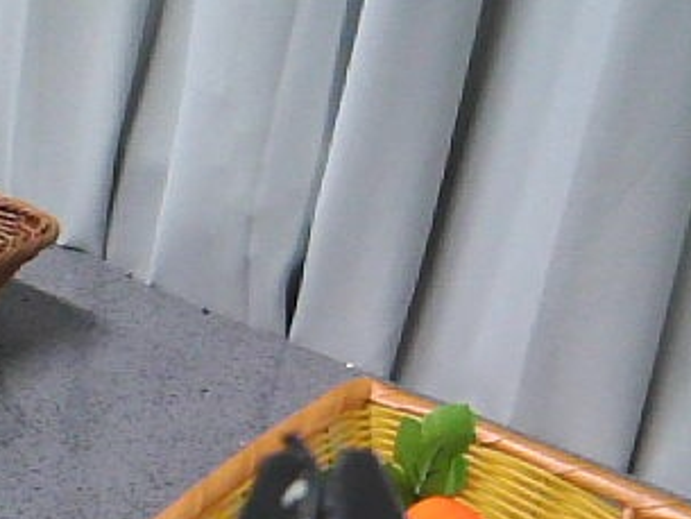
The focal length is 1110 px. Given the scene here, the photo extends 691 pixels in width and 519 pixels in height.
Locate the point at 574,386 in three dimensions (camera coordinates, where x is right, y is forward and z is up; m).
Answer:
(0.146, 0.714, -0.081)

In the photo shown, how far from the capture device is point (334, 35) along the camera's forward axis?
70.9cm

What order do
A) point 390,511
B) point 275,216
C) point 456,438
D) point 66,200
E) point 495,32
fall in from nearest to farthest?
point 390,511 → point 456,438 → point 495,32 → point 275,216 → point 66,200

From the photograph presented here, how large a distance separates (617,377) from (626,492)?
6.67 inches

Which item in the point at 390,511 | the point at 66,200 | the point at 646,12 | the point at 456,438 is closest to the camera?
the point at 390,511

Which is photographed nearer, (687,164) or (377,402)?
(377,402)

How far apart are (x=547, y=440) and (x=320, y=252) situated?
19.3 centimetres

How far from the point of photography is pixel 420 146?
2.327ft

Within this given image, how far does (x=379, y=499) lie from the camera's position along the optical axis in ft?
0.325

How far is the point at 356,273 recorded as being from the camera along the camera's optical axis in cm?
74.9

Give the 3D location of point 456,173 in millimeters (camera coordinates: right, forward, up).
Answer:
(73, 727, 57)

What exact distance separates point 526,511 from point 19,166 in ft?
1.585

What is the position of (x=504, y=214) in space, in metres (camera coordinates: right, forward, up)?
(0.102, 0.717, 0.029)

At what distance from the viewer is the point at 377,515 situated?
96 millimetres

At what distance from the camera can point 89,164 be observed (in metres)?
0.821

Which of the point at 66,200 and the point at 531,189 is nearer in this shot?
the point at 531,189

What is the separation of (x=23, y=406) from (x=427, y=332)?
0.277 m

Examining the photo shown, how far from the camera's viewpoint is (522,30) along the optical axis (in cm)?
67.6

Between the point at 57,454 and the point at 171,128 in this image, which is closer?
the point at 57,454

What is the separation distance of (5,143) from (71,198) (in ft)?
0.221

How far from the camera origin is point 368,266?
745 millimetres

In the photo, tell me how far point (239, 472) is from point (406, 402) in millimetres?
132

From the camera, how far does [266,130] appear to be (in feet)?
2.449
